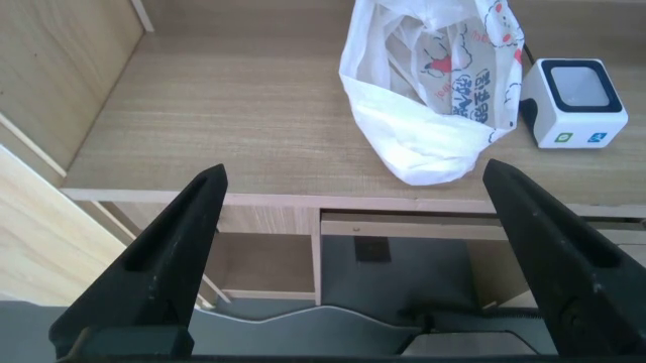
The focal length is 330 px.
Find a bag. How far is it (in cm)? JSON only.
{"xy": [431, 70], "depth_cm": 52.8}
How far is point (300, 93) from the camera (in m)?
0.50
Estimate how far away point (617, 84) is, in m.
0.54
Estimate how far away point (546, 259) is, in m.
0.09
